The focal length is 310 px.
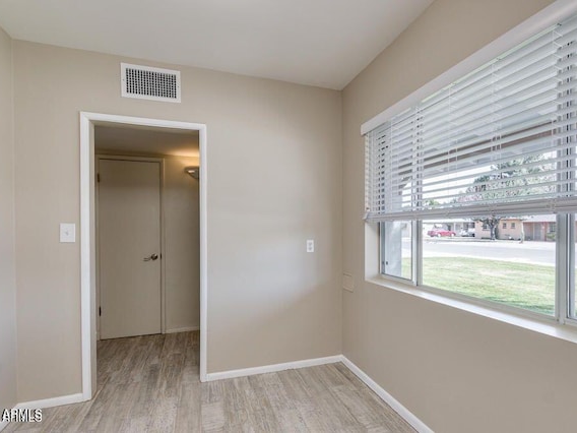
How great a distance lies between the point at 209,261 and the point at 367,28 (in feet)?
6.76

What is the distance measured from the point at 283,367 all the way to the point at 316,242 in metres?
1.14

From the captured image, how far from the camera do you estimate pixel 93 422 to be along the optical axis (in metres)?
2.05

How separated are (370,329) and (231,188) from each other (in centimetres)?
162

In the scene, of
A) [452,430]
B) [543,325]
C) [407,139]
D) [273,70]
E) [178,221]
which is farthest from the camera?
[178,221]

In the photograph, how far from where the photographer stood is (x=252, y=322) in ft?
8.86

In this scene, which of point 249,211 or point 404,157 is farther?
point 249,211

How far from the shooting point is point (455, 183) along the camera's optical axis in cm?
176

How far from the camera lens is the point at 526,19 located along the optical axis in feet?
4.25

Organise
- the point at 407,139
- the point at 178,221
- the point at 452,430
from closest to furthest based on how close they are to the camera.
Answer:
1. the point at 452,430
2. the point at 407,139
3. the point at 178,221

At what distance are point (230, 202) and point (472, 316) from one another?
6.23 feet

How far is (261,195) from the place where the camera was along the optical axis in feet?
8.96

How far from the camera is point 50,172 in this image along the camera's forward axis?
2.25 meters

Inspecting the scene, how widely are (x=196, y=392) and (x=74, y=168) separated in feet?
6.23

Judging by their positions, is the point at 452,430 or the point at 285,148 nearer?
the point at 452,430

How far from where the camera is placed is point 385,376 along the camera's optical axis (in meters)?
2.27

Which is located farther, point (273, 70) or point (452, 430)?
point (273, 70)

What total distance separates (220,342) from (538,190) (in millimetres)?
2393

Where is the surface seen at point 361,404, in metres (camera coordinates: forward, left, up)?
(2.22, -0.52, -1.34)

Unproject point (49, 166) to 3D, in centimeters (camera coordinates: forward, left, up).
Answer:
(225, 169, 36)

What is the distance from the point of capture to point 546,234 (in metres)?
1.37

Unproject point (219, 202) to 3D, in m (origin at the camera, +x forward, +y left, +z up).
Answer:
(2.63, 0.57, 0.11)

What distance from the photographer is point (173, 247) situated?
3964 millimetres
